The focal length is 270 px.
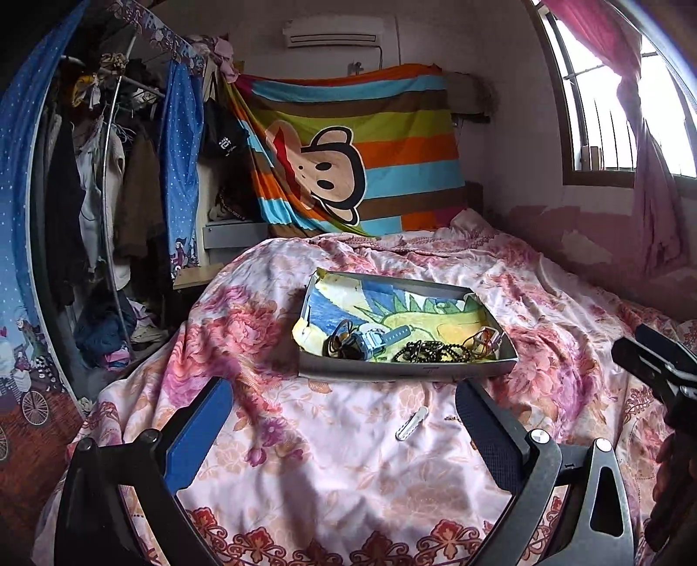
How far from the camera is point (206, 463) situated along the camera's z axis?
19.6 cm

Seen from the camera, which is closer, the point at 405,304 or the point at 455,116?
the point at 405,304

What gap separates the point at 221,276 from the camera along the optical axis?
0.651 m

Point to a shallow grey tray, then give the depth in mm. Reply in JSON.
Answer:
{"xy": [405, 371], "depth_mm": 354}

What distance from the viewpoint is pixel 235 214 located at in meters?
1.348

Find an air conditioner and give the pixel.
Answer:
(333, 32)

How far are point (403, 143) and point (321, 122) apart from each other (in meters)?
0.569

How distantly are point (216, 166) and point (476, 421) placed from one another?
172.9cm

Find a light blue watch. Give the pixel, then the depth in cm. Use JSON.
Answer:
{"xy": [374, 339], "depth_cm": 34.9}

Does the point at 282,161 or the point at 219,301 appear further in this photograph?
the point at 282,161

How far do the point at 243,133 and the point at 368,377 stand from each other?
140.9cm

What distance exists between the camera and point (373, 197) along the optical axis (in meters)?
1.654

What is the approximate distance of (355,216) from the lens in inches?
65.36

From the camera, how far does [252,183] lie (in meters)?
1.344

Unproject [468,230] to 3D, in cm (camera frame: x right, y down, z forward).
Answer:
(77.7, -45.8, 151.7)

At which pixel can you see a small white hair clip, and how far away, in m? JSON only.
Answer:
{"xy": [411, 424], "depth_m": 0.286}

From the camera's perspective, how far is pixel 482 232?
1.474 m

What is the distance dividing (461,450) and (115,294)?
1.061m

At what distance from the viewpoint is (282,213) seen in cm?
131.6

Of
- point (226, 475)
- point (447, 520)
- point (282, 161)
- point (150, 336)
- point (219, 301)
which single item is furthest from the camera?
point (282, 161)

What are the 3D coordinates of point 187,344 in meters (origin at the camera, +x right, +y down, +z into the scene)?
(-0.256, 0.067, 0.382)

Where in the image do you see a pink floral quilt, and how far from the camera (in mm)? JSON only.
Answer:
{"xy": [331, 470], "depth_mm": 220}

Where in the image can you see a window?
[610, 100]
